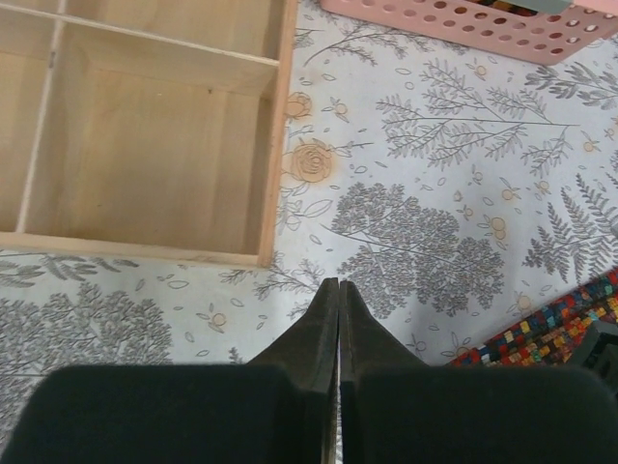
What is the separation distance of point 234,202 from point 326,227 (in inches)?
2.37

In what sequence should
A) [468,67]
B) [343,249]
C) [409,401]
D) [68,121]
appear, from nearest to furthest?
[409,401], [68,121], [343,249], [468,67]

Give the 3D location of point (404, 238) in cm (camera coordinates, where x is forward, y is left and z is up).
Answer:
(27.8, -6.5, -0.4)

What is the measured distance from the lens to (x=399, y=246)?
27.6 cm

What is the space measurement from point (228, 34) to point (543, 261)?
0.888ft

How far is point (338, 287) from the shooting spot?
0.136 metres

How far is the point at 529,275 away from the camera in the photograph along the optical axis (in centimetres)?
28.9

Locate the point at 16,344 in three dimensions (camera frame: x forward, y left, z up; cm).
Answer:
(23.7, 15.7, -6.1)

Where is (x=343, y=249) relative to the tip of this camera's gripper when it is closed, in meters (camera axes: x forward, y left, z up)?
(0.122, -0.011, 0.009)

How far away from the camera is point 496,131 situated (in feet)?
0.980

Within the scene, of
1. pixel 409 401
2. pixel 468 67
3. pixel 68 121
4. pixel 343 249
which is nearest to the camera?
pixel 409 401

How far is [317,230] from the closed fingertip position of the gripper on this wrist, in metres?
0.123

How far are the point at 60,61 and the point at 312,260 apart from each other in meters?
0.169

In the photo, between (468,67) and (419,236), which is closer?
(419,236)

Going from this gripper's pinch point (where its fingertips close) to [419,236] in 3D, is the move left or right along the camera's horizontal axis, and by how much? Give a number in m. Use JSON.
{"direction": "right", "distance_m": 0.064}

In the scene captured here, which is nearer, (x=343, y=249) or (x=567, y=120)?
(x=343, y=249)

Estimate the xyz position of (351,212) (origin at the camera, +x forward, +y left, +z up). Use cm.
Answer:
(27.4, -2.9, 1.3)

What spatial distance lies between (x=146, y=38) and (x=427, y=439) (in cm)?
24.1

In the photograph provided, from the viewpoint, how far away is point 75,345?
24.1 cm

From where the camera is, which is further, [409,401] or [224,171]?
[224,171]

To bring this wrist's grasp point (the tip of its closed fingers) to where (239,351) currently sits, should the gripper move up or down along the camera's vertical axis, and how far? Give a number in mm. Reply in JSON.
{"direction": "down", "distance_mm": 51}

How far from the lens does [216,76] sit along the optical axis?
25.0 centimetres

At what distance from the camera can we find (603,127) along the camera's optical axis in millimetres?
315

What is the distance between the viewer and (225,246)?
25.7 cm

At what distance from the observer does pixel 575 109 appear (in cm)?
31.3

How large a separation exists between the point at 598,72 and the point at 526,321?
0.709 feet

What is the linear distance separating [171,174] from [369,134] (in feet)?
0.427
